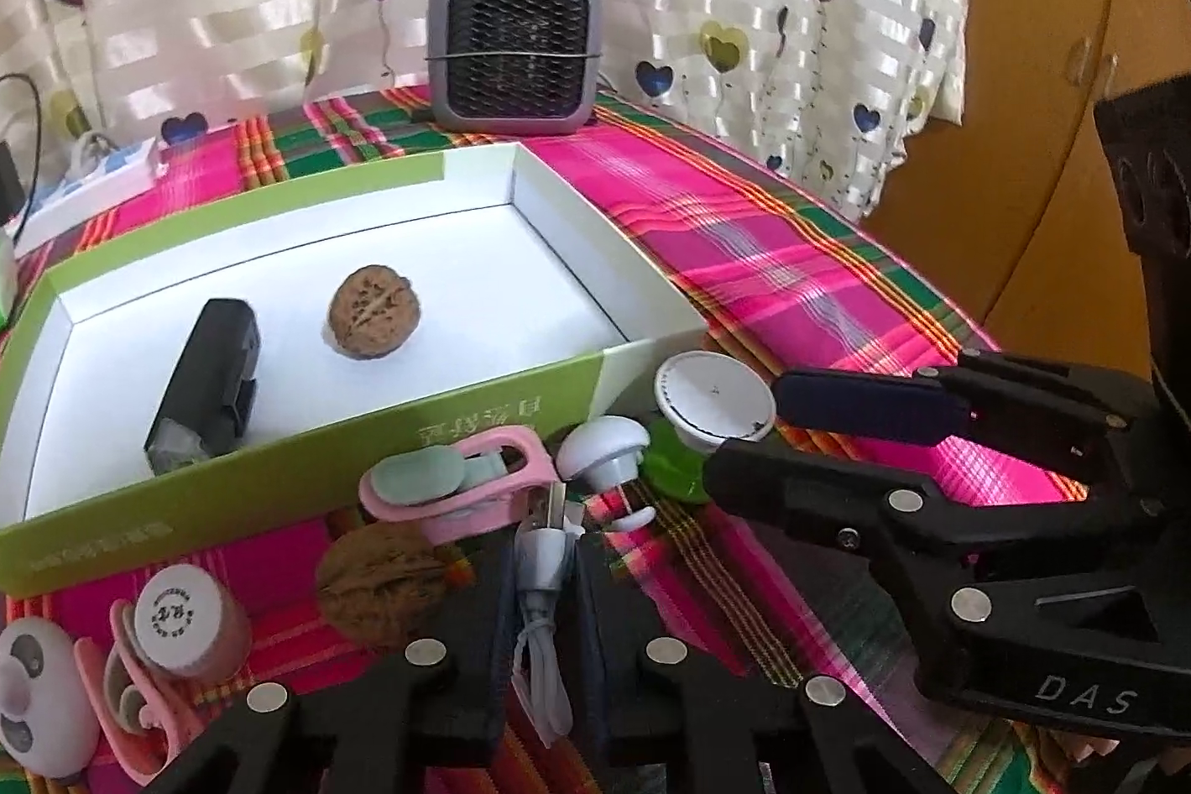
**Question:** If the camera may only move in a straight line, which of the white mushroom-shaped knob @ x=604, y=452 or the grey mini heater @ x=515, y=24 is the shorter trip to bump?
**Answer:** the white mushroom-shaped knob

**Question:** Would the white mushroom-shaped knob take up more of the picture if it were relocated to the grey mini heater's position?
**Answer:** no

